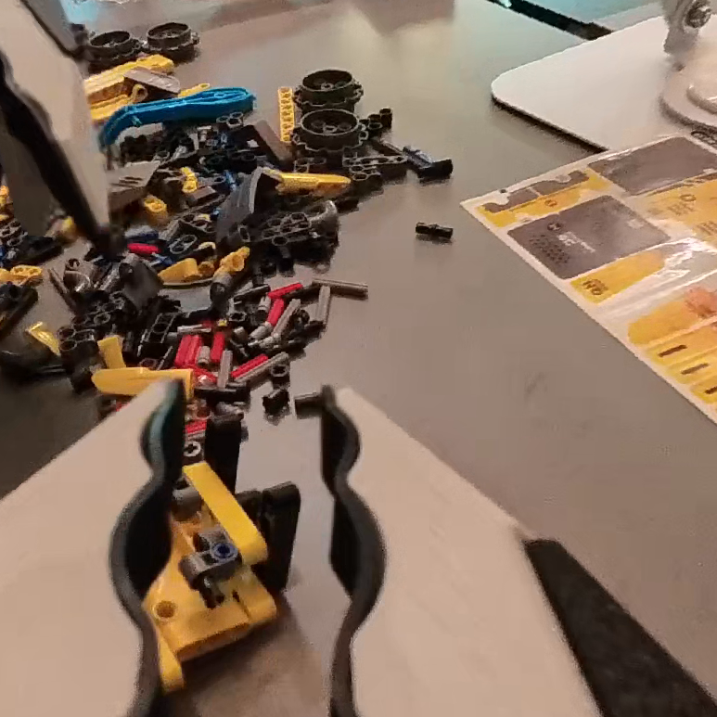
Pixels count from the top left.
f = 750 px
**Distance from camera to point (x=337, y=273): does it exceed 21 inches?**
No

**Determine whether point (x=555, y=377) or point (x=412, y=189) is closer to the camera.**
Point (x=555, y=377)

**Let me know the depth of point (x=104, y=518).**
3.6 inches

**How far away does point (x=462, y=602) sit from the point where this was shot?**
3.3 inches

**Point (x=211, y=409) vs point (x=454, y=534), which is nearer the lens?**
Point (x=454, y=534)

